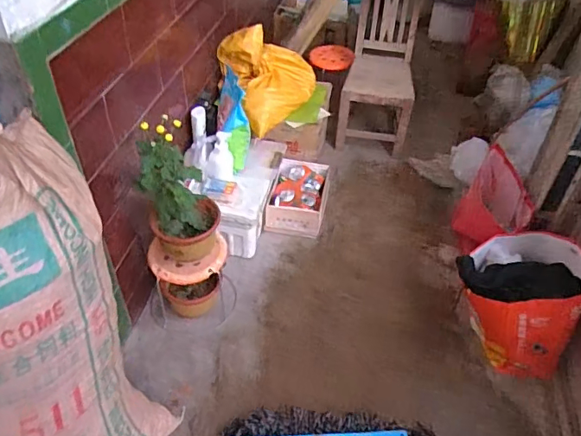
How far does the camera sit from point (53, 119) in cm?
89.4

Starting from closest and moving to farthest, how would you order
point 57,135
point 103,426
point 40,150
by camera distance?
1. point 40,150
2. point 57,135
3. point 103,426

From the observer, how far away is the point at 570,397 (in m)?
1.293

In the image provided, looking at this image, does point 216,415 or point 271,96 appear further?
point 271,96

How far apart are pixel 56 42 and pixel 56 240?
0.355 meters

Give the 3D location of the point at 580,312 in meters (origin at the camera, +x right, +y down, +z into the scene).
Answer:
(0.767, 0.250, 1.292)

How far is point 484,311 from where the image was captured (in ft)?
4.662

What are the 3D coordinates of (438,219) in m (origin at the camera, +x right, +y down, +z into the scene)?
(0.567, 0.005, 1.870)

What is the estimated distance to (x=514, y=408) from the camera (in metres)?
1.355

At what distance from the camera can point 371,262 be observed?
1.580 meters

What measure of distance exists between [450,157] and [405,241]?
383 mm

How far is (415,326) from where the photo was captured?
4.619 feet

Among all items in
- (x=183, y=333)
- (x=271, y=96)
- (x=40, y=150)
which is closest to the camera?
(x=40, y=150)

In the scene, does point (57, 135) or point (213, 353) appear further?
point (213, 353)

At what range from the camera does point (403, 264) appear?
1.563 m

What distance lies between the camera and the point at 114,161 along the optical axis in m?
1.126

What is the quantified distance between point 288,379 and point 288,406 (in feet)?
0.251

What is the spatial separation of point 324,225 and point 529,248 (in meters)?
0.650

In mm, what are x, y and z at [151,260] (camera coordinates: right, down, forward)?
(-369, 114, 1301)

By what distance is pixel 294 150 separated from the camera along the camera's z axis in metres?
1.743

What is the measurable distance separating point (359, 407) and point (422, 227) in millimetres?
790

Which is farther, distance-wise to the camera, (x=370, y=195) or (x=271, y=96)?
(x=370, y=195)

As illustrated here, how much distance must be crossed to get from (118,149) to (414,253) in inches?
38.00
